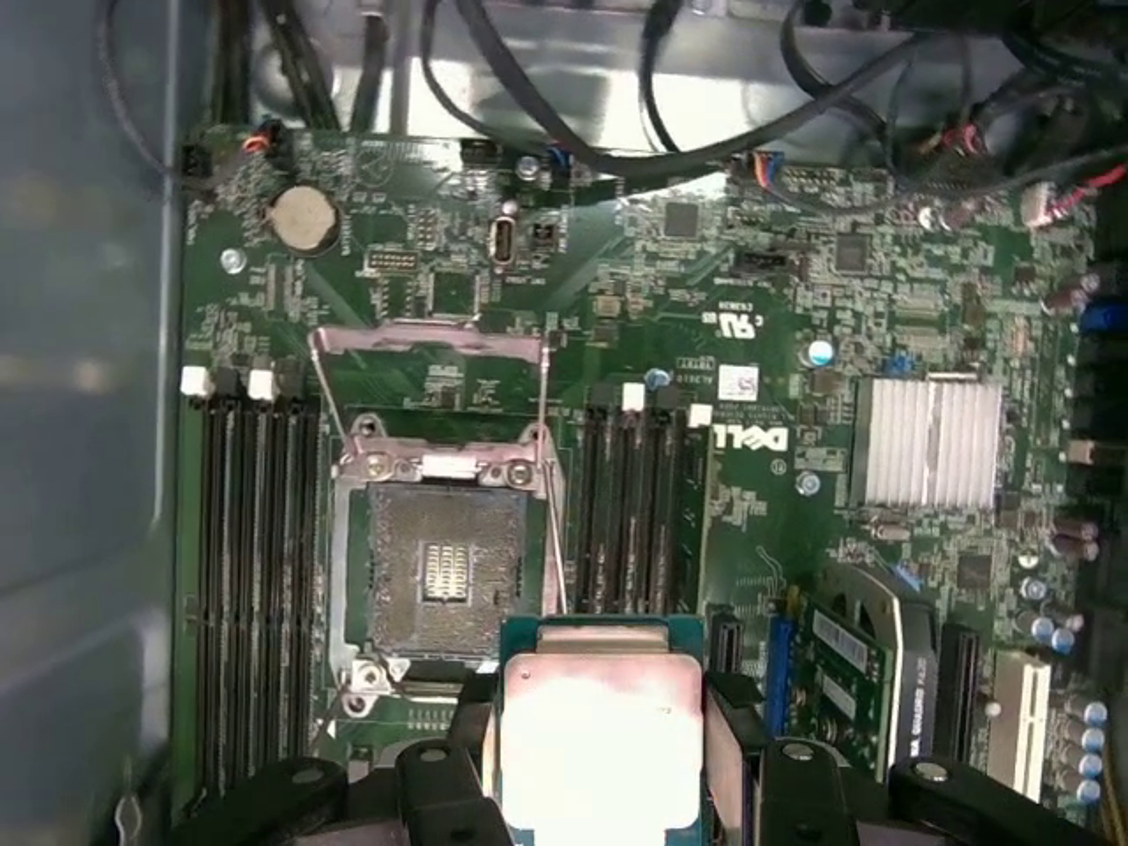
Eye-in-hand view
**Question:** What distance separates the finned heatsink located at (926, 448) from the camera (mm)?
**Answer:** Around 231 mm.

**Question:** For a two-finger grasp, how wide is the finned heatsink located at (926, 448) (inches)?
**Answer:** Roughly 2 in.

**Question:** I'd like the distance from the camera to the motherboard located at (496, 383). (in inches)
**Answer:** 9 in.

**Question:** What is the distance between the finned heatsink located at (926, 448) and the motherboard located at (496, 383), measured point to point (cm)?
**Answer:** I get 14 cm.

